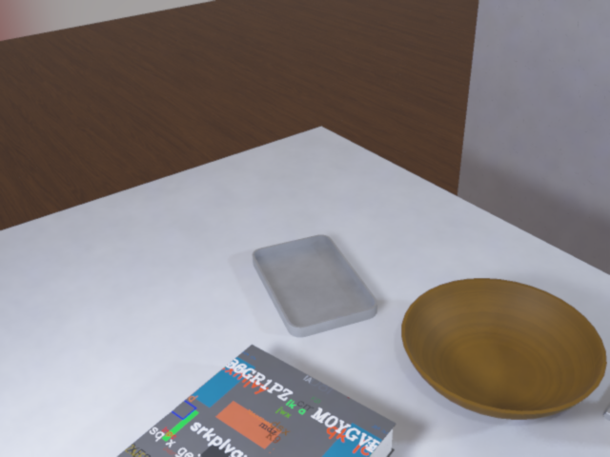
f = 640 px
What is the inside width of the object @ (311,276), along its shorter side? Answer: About 3.3 in
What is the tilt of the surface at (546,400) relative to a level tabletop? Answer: About 33°
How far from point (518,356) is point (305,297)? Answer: About 8.0 in
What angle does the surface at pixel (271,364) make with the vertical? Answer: About 90°
